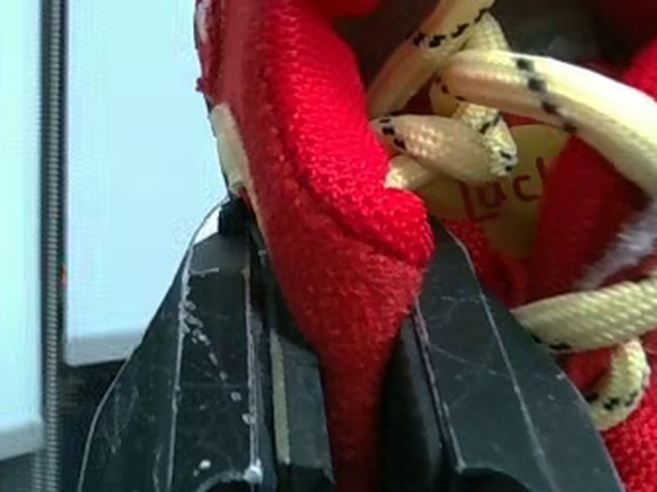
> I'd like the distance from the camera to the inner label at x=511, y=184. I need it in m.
Approximately 0.086m
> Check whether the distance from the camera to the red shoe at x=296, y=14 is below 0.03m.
No
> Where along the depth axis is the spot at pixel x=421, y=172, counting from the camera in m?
Approximately 0.086m
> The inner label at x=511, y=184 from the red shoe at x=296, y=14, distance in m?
Approximately 0.032m
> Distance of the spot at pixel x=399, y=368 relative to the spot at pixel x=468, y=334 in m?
Approximately 0.007m
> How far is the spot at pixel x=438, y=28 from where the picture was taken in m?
Approximately 0.084m
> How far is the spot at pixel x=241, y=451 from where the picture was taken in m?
Approximately 0.059m
